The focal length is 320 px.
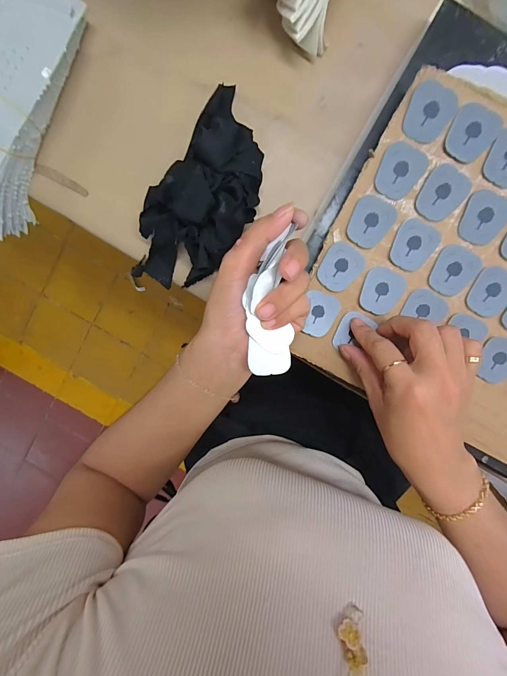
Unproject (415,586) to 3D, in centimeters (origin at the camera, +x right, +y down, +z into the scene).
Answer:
(9.8, 15.1, 19.4)

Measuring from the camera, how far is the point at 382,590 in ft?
0.616

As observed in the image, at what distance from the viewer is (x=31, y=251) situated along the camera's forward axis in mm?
1049

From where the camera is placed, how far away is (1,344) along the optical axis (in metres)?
1.129

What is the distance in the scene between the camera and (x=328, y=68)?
28.5 cm

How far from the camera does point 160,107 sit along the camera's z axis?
29.4 centimetres

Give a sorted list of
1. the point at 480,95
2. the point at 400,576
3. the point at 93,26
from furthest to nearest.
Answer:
1. the point at 93,26
2. the point at 480,95
3. the point at 400,576

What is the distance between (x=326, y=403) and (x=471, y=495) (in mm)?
176

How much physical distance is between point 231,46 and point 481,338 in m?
0.339

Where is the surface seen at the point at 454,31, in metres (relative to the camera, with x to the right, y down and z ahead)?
(0.160, -0.244, 0.254)

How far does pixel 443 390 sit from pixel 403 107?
215mm

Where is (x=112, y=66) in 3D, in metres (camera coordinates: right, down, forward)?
(-0.128, -0.246, 0.289)

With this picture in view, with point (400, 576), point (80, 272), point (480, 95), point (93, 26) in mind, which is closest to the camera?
point (400, 576)

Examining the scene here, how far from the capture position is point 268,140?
292mm

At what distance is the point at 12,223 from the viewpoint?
0.322 meters

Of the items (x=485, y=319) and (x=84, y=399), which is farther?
(x=84, y=399)

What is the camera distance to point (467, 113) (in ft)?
0.783

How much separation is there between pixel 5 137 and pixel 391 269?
1.127 feet

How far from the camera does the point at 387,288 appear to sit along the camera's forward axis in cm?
27.5

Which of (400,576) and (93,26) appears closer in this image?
(400,576)

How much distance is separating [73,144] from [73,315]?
3.028 feet

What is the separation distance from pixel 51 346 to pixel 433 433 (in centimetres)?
122.2

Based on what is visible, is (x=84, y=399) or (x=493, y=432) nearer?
(x=493, y=432)
